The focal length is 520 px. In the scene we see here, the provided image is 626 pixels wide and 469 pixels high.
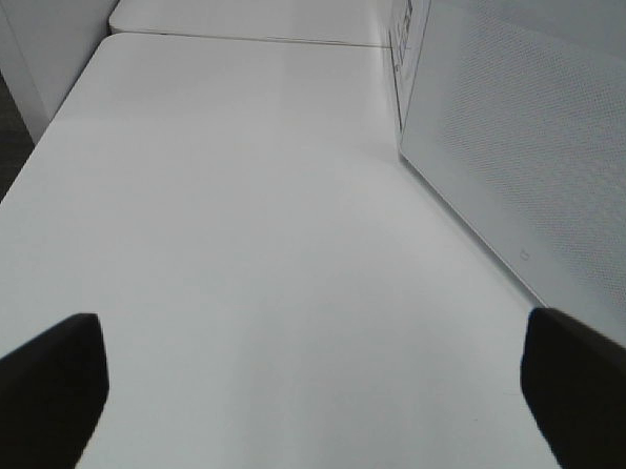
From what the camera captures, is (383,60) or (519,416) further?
(383,60)

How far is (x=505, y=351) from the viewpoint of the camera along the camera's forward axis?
0.40 metres

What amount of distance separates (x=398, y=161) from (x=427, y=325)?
191 millimetres

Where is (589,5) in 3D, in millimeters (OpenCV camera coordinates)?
(156, -129, 290)

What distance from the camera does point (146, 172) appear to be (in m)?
0.52

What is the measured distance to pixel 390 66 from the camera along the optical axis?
0.64 meters

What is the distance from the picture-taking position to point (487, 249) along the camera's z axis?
46.1cm

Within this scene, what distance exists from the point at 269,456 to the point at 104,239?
0.780 feet

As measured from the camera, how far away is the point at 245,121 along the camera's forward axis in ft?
1.88

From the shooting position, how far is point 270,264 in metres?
0.45

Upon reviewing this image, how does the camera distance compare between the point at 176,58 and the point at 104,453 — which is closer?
the point at 104,453

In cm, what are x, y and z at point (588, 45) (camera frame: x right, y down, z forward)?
(16.0, -11.0, 29.9)

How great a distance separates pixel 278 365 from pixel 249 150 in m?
0.24

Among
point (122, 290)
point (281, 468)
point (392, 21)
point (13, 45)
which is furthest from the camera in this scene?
point (392, 21)

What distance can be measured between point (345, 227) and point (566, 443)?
371mm

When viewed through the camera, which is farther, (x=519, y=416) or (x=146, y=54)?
(x=146, y=54)

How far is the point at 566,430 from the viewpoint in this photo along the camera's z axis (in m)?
0.11

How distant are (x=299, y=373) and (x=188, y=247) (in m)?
0.15

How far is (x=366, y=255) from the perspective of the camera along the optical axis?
45.4cm

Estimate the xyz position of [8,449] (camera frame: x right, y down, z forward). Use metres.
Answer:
(-0.049, 0.035, 0.086)

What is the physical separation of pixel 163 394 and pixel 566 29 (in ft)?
1.16

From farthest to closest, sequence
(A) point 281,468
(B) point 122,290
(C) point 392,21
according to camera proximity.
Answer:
(C) point 392,21, (B) point 122,290, (A) point 281,468

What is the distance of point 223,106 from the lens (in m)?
0.59
